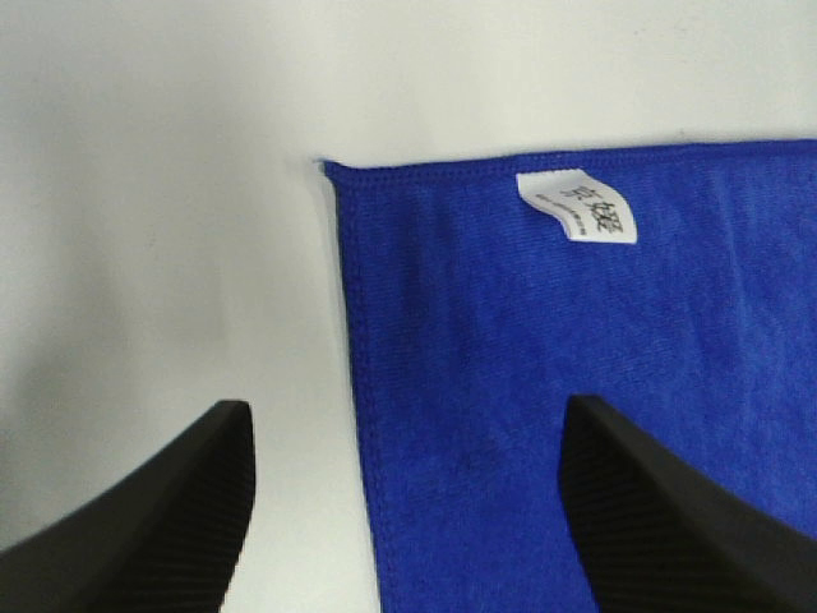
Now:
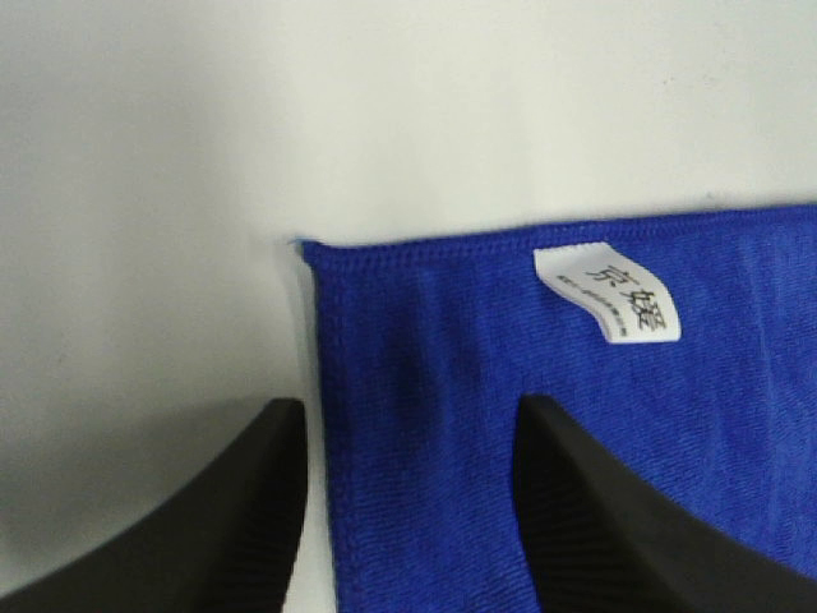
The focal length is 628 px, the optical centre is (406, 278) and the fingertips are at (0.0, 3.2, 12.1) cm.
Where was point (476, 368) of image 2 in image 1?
[469, 270]
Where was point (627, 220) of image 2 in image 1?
[600, 150]
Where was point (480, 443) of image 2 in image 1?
[473, 330]
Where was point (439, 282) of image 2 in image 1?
[436, 198]
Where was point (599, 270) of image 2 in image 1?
[571, 189]
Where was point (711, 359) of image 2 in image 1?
[684, 274]
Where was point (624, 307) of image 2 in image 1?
[586, 213]
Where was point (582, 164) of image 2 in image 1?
[560, 103]
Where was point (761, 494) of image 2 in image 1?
[733, 396]
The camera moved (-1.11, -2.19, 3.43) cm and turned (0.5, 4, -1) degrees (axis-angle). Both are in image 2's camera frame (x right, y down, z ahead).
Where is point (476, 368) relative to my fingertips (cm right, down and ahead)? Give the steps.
In image 1: (469, 270)
Lens distortion: small
Corrected for the turn = (469, 270) rotated by (-0.5, -4, 1) degrees = (425, 276)
Disparity in y = 276 - 368 = -92 px
Pixels from centre = 276 - 278 = -2 px
Depth = (focal length * move down - pixels from centre * move ahead) / disparity = (628 * (-2.19) - (-2) * 3.43) / (-92) = (-1375.32 - (-6.86)) / (-92) = -1368.46 / (-92) = 14.9 cm
Right of the camera = (x - centre x) * depth / focal length = (476 - 406) * 14.9 / 628 = 1.7 cm
Down from the camera = (y - centre y) * depth / focal length = (368 - 278) * 14.9 / 628 = 2.1 cm
From the fingertips = (right, down, depth) - fingertips = (1.7, 2.1, 14.9) - (0.0, 3.2, 12.1) = (1.7, -1.1, 2.8) cm
Between the fingers? no
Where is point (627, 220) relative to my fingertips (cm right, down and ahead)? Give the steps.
In image 1: (600, 150)
Lens distortion: small
Corrected for the turn = (600, 150) rotated by (-0.5, -4, 1) degrees = (555, 161)
Disparity in x = 555 - 627 = -72 px
Pixels from centre = 555 - 406 = 149 px
Depth = (focal length * move right - pixels from centre * move ahead) / disparity = (628 * (-1.11) - 149 * 3.43) / (-72) = (-697.08 - 511.07) / (-72) = -1208.15 / (-72) = 16.8 cm
Right of the camera = (x - centre x) * depth / focal length = (627 - 406) * 16.8 / 628 = 5.9 cm
Down from the camera = (y - centre y) * depth / focal length = (220 - 278) * 16.8 / 628 = -1.6 cm
From the fingertips = (right, down, depth) - fingertips = (5.9, -1.6, 16.8) - (0.0, 3.2, 12.1) = (5.9, -4.8, 4.7) cm
Between the fingers? no
